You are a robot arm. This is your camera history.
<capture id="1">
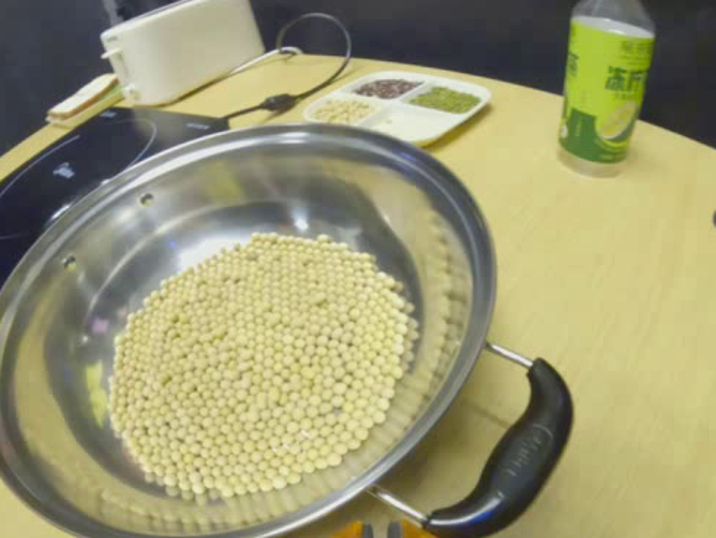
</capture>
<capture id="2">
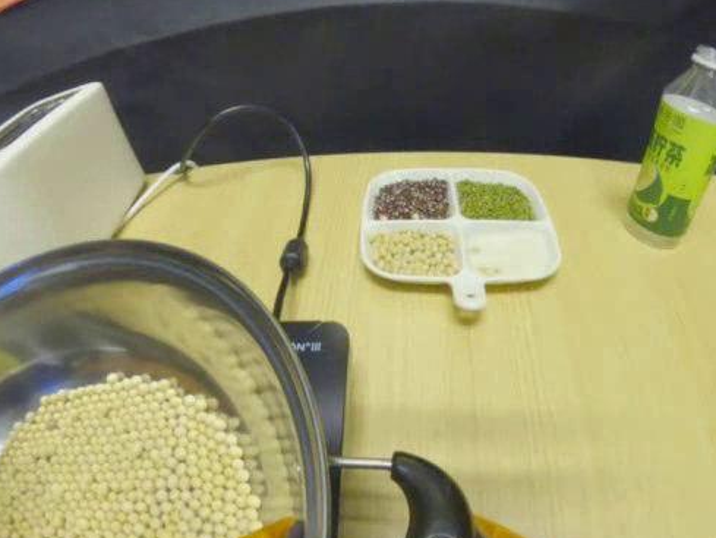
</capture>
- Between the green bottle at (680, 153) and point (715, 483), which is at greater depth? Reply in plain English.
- Between the green bottle at (680, 153) and point (715, 483), the object deeper in the scene is the green bottle at (680, 153).
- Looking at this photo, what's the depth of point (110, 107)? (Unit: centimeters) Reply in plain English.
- Point (110, 107) sits 42.7 centimeters from the camera.
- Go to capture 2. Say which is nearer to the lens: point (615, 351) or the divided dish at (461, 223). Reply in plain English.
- Looking at point (615, 351) and the divided dish at (461, 223), what sits nearer the lens is point (615, 351).
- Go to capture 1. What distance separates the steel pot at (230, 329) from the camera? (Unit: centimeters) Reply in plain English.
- By my estimate, the steel pot at (230, 329) is 25.7 centimeters from the camera.
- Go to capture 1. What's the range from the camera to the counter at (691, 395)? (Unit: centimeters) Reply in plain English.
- The z-distance from the camera to the counter at (691, 395) is 20.5 centimeters.
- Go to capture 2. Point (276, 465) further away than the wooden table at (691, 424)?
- No
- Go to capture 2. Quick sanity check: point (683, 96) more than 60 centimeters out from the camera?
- No
